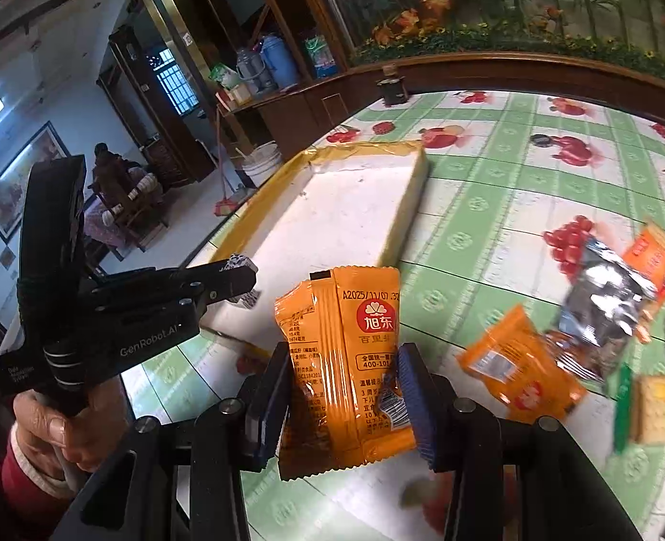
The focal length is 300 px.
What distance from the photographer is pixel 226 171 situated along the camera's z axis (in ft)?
8.10

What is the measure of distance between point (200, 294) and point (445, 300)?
172 mm

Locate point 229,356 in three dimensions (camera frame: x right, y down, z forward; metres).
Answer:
(-0.098, 0.081, 0.260)

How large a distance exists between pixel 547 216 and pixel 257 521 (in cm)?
35.4

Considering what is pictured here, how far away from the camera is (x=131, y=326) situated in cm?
10.3

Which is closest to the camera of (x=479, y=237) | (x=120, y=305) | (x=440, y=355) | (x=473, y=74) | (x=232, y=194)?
(x=120, y=305)

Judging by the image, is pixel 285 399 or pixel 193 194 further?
pixel 193 194

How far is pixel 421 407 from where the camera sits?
77 millimetres

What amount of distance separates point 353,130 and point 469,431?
1.838ft

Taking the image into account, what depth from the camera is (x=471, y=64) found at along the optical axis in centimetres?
87.8

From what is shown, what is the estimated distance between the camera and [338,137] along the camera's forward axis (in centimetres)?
51.7

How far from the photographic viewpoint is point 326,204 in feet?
1.21

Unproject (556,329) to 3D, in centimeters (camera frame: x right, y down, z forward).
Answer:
(15.6, 4.1, 16.0)

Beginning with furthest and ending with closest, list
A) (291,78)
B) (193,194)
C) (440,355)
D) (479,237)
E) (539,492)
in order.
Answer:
(193,194), (291,78), (479,237), (440,355), (539,492)

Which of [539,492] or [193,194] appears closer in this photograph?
[539,492]

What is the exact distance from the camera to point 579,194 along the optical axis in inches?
8.73

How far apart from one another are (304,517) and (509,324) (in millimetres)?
185

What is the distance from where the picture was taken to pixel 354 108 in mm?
1402

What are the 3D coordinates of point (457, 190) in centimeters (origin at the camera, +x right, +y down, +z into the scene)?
(13.7, -8.9, 29.6)

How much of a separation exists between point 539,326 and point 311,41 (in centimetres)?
164.4

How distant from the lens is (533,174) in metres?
0.27

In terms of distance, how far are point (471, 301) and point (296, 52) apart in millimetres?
1656
